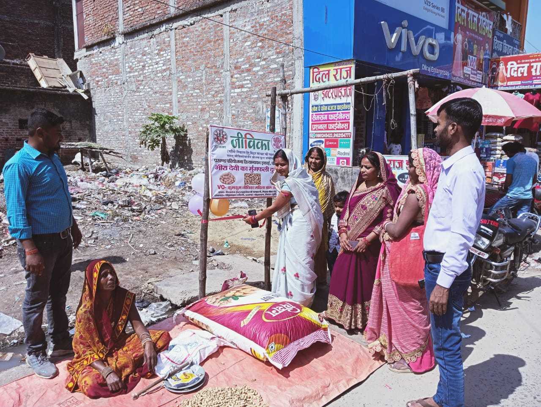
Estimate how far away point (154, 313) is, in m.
3.865
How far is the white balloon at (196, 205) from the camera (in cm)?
420.3
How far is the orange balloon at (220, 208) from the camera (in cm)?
396.6
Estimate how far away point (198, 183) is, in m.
4.074
